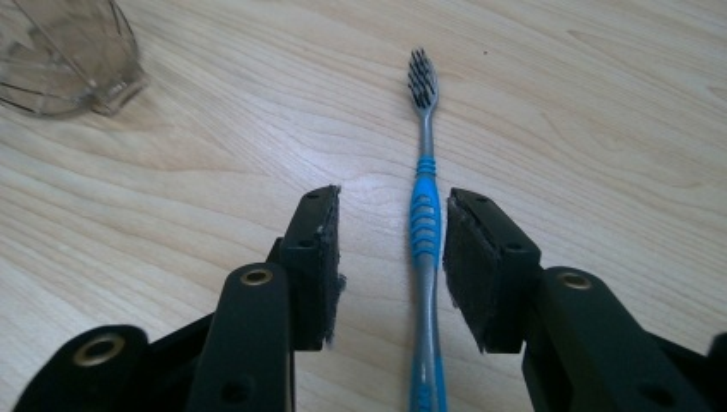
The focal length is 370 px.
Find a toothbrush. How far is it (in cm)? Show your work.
Pixel: (424, 213)
Endpoints: (408, 230), (441, 230)
Span in pixels = 441 − 408 = 33 px
True span ≈ 1.3 cm
Distance from the camera = focal length × true span ÷ span in pixels = 370 × 1.3 ÷ 33 = 14.6 cm
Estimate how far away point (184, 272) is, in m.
0.151
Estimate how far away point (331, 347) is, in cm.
14.1
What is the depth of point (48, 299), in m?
0.145
